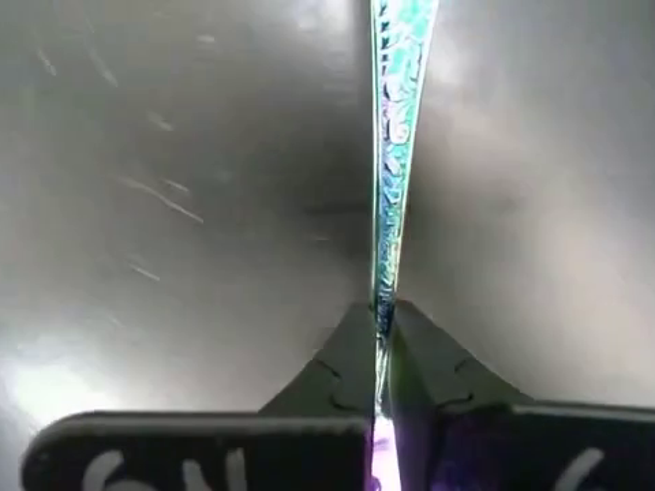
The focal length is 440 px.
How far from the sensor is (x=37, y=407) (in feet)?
0.52

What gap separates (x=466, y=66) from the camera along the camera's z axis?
120 millimetres

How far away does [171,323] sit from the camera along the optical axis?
146 mm

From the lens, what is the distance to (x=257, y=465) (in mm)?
35

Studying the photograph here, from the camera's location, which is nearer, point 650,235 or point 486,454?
point 486,454

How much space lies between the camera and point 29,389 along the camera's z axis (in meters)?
0.16

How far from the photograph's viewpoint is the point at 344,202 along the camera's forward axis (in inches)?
5.20

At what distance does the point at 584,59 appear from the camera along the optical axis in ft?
0.39

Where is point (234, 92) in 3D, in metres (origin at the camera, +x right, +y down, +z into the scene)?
(-0.026, -0.043, 0.124)

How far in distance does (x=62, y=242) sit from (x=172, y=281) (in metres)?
0.04

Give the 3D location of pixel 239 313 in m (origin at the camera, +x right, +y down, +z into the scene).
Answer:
(-0.029, 0.022, 0.144)

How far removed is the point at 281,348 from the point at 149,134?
0.257 feet

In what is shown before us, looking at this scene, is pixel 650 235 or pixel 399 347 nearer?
pixel 399 347

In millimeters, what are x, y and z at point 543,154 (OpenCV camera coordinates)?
(62, -26, 126)

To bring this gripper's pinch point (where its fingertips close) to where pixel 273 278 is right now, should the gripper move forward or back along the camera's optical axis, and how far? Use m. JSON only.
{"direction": "forward", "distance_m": 0.031}

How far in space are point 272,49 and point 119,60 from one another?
0.04 metres

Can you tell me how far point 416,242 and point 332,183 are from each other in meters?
0.03

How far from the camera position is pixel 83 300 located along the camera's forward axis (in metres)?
0.14

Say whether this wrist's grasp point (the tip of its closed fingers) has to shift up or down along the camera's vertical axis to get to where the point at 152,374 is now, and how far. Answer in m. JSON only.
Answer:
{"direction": "down", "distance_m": 0.025}

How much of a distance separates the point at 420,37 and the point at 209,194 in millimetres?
73

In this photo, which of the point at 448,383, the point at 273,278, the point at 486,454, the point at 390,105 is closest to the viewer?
the point at 486,454

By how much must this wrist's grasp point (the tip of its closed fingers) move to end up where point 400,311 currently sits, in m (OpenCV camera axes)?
(0.006, -0.005, -0.011)

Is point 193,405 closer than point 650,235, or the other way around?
point 650,235

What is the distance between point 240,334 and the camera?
0.15m

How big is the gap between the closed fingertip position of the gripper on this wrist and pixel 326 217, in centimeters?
3.8

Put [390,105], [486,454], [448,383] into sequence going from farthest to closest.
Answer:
[390,105] → [448,383] → [486,454]

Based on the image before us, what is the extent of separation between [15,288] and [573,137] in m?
0.18
